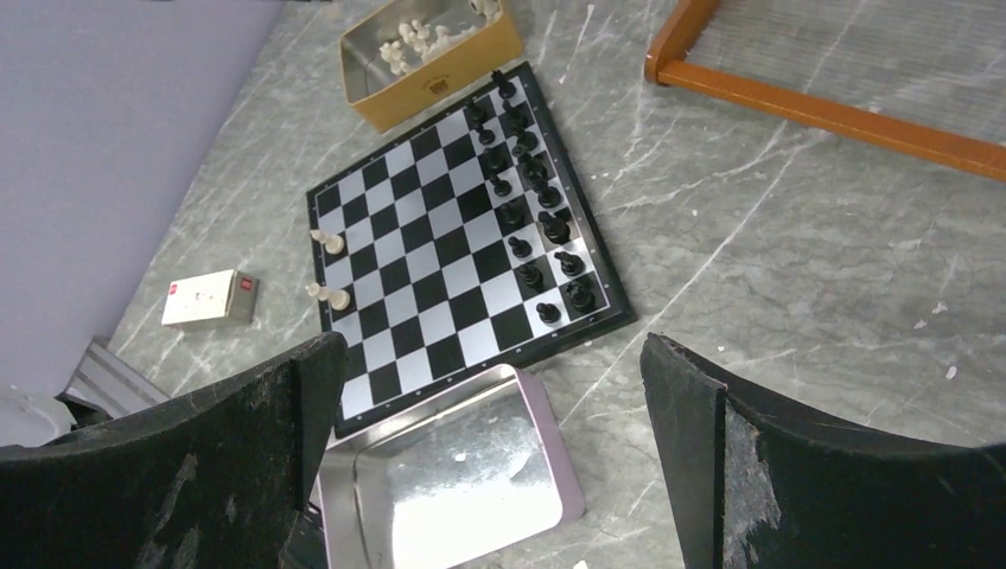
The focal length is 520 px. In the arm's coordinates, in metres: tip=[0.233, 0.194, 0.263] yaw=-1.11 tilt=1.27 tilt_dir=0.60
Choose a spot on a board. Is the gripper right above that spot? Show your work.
Board: at (458, 255)
Spot straight below the gripper: (650, 428)
Gap right in the picture ≈ -0.152 m
Gap up in the picture ≈ 0.153 m
Picture right, in the arm's axes = (cos(yaw), sin(yaw)) = (cos(-1.11), sin(-1.11)) = (0.445, -0.896)
Picture up, in the arm's axes = (-sin(yaw), cos(yaw)) = (0.896, 0.445)
Move = gap right · picture right + gap up · picture up = -0.152 · (0.445, -0.896) + 0.153 · (0.896, 0.445) = (0.069, 0.204) m
New position = tip + move = (0.233, 0.194) + (0.069, 0.204) = (0.302, 0.398) m
Distance to move = √(0.069² + 0.204²) = 0.215 m
Lined up (within 0.02 m)? 0.215 ≥ 0.02, so no
